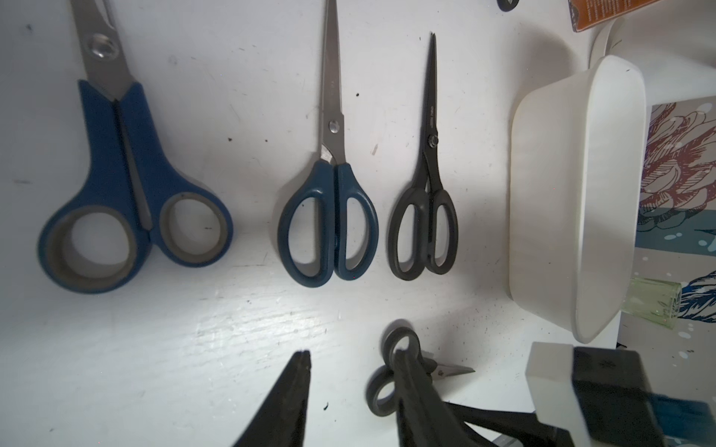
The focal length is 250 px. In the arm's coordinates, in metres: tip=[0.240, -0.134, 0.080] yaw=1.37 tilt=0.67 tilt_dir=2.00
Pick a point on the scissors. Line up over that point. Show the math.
Scissors: pixel (132, 188)
Where the gripper would land: (293, 297)
Offset right in the image ≈ -0.071 m
Offset up in the image ≈ 0.061 m
Image right, in the arm's axes = (cos(yaw), sin(yaw)) = (cos(1.37), sin(1.37)) = (0.199, 0.980)
Image up, in the arm's axes = (-sin(yaw), cos(yaw)) = (-0.980, 0.199)
Move = offset right · image right + offset up · image up = -0.071 · (0.199, 0.980) + 0.061 · (-0.980, 0.199) = (-0.074, -0.057) m
Target = tip + move = (0.240, -0.134) + (-0.074, -0.057) = (0.166, -0.191) m
Length of the move = √((-0.074)² + (-0.057)²) = 0.093 m
Lined up already (within 0.02 m)? 0.093 ≥ 0.02, so no
